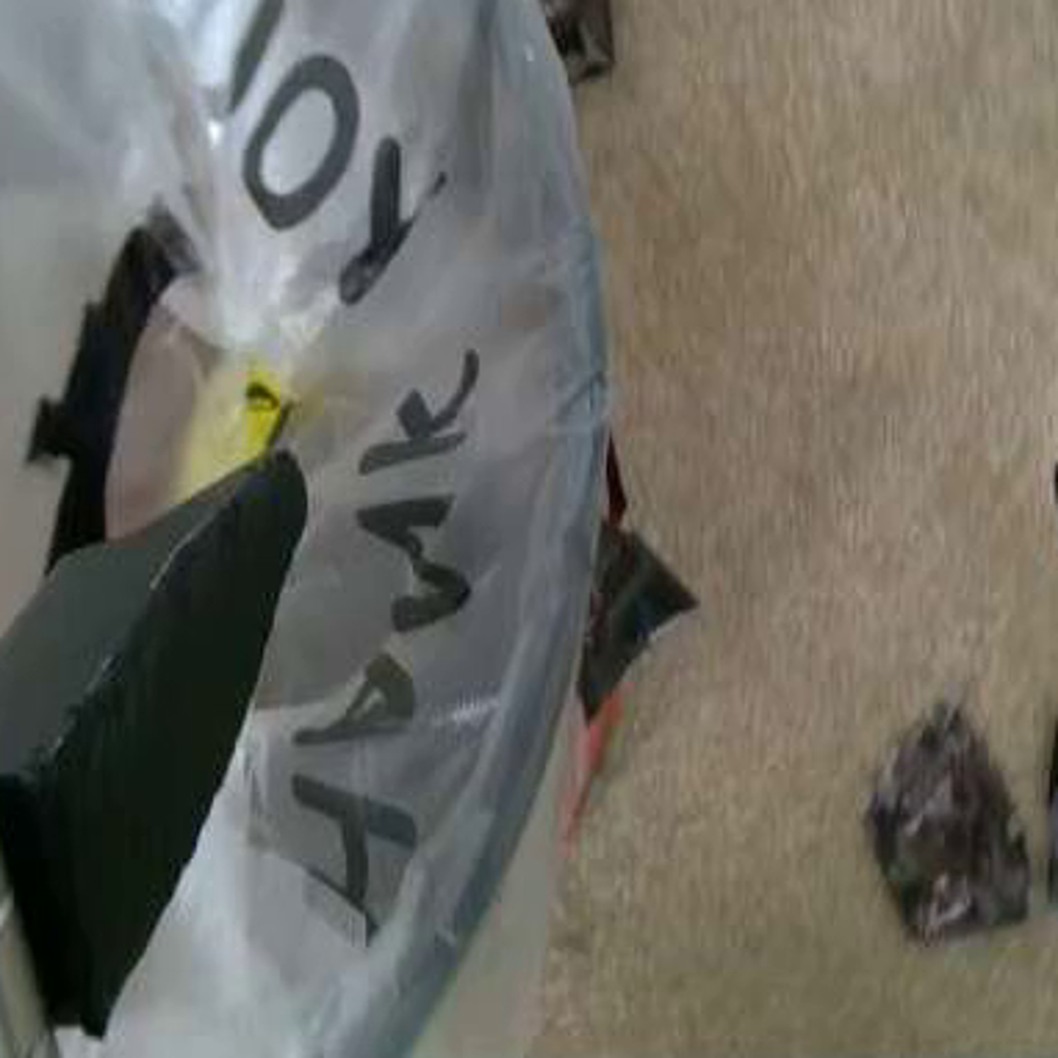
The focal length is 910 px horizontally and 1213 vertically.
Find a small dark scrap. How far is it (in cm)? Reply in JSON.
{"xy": [951, 846], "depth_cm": 35.9}
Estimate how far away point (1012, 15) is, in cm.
42.0
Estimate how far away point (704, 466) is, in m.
0.41
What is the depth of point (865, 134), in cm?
42.2
